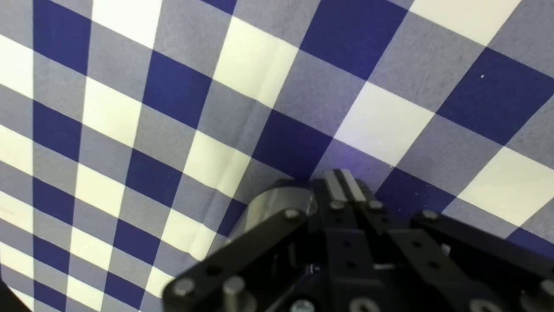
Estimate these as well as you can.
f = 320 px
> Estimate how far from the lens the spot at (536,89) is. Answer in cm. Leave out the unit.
17.2
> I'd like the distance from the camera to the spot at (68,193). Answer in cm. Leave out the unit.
29.3
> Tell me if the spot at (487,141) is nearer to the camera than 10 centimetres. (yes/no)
no
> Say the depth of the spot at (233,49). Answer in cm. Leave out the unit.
19.9
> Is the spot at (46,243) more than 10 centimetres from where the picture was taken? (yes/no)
yes
